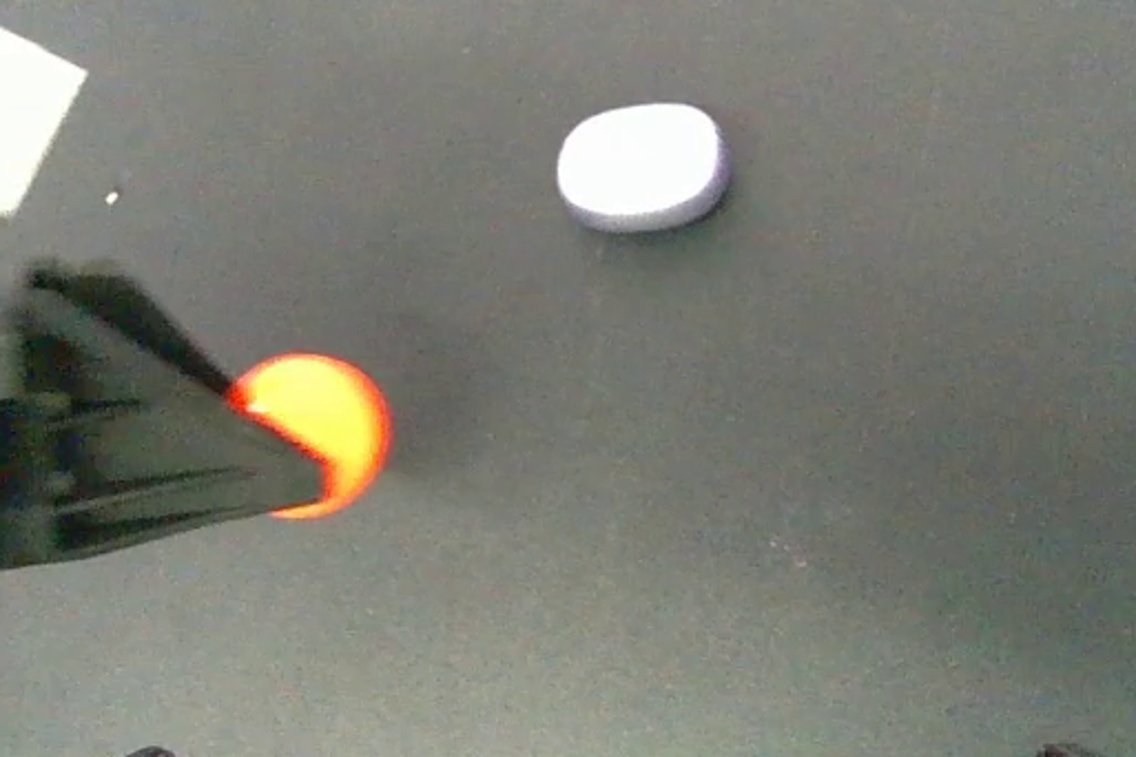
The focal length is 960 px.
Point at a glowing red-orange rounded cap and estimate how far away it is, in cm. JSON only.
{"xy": [308, 397], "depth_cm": 28.3}
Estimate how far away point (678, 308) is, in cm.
33.7
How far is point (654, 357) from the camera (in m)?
0.331
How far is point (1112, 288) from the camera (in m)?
0.294
